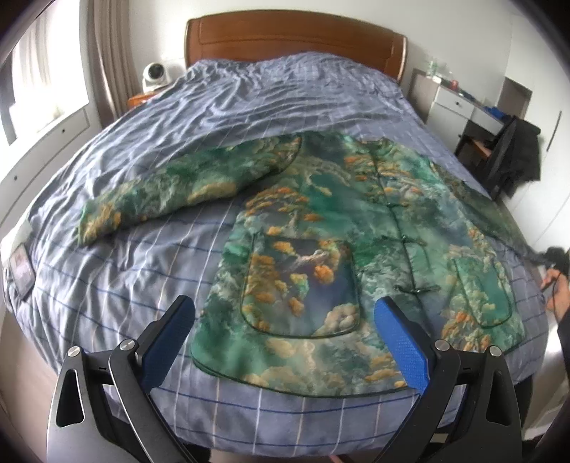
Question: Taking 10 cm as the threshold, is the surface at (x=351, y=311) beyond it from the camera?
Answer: Yes

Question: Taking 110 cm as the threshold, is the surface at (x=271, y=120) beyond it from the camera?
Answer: No

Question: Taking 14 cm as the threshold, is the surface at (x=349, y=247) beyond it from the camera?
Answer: Yes

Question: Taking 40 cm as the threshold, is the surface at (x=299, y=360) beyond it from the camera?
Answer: No

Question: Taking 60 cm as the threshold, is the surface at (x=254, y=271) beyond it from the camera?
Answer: No

